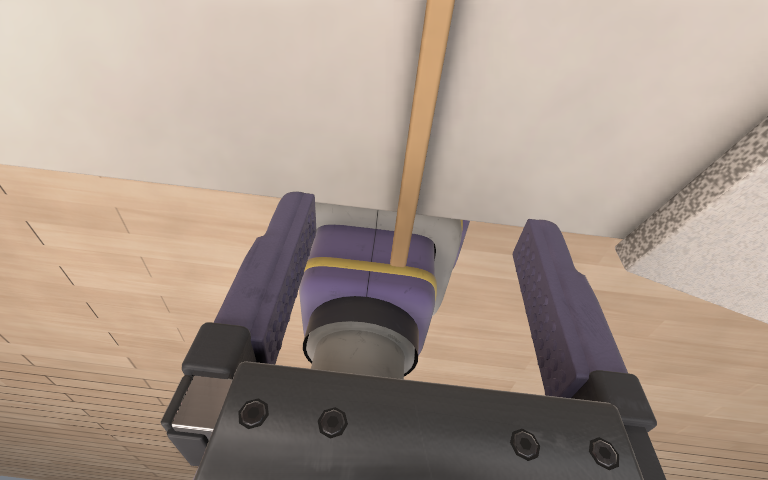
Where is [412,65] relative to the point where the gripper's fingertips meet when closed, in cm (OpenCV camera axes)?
(0.1, -7.0, 3.5)

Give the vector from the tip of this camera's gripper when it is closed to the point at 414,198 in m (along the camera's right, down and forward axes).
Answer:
(0.005, -0.016, 0.071)

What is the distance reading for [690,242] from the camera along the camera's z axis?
19.2 cm

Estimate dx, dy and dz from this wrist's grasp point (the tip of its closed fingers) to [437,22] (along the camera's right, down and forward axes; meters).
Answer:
(0.009, -0.076, 0.014)

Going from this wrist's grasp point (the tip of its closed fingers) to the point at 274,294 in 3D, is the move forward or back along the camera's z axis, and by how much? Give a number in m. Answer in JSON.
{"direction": "back", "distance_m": 0.037}

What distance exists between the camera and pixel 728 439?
2099 millimetres

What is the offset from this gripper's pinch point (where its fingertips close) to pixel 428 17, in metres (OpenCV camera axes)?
(0.005, -0.078, 0.013)

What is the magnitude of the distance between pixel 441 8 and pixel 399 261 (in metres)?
0.136

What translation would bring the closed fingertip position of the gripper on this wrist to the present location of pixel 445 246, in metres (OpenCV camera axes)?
(0.059, 0.013, 0.311)

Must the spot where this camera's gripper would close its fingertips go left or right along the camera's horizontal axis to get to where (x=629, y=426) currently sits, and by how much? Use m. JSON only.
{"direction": "right", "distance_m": 0.038}

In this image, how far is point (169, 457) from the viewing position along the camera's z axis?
3.223 m

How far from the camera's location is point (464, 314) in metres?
1.529

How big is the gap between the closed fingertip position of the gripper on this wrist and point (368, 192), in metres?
0.088

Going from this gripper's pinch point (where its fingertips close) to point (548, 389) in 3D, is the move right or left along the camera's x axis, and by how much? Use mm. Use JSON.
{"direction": "right", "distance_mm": 29}

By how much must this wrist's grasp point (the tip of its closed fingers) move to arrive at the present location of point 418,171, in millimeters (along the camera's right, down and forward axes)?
(6, -29, 59)

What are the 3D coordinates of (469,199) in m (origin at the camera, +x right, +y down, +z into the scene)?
(0.047, -0.022, 0.210)

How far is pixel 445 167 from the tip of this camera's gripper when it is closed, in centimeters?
7.8

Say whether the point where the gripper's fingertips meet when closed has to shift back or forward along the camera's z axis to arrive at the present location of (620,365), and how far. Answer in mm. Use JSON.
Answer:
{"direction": "back", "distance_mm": 44}
